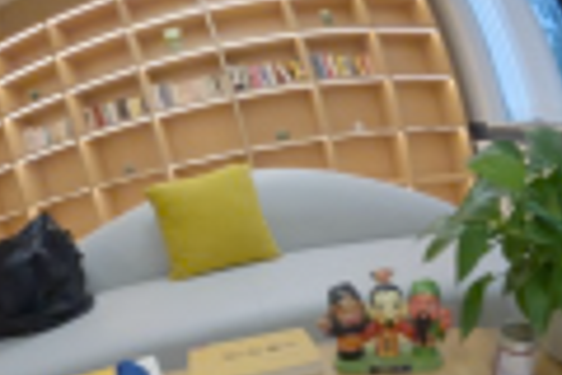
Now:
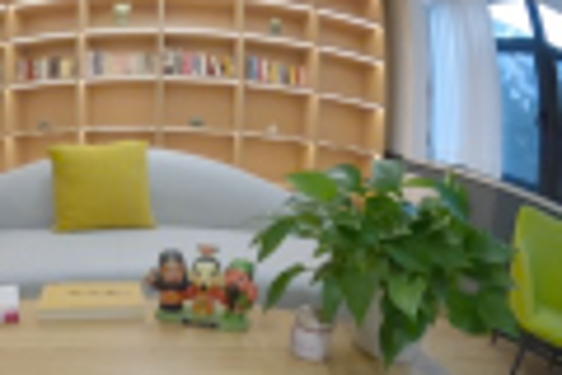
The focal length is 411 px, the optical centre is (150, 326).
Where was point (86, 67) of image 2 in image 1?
[156, 102]
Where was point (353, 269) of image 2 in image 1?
[561, 270]
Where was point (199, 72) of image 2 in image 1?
[269, 83]
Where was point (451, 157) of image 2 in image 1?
[527, 113]
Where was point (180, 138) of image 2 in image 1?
[270, 155]
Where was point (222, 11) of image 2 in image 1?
[271, 14]
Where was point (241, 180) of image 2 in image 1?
[354, 185]
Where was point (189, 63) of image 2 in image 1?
[257, 75]
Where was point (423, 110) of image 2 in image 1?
[488, 70]
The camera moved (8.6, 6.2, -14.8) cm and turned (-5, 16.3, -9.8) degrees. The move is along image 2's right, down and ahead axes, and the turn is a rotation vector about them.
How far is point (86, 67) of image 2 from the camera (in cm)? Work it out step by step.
In image 1: (156, 102)
Lens distortion: too large to triangulate
Depth ~ 254.2 cm
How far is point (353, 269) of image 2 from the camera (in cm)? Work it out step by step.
In image 1: (561, 270)
Lens distortion: too large to triangulate
Depth ~ 51.6 cm
